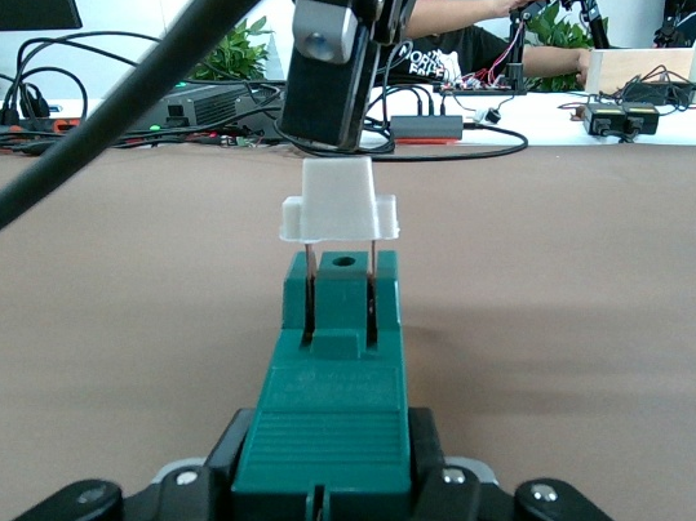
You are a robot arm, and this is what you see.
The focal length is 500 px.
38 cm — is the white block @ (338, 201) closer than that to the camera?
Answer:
Yes.
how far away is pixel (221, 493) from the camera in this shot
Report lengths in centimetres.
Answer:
12.2 cm.
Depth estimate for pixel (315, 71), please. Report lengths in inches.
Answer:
7.1 in.
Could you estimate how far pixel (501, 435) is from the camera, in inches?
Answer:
6.7 in.
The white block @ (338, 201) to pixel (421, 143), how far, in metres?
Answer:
0.494 m.
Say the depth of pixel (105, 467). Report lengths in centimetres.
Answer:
16.8 cm.
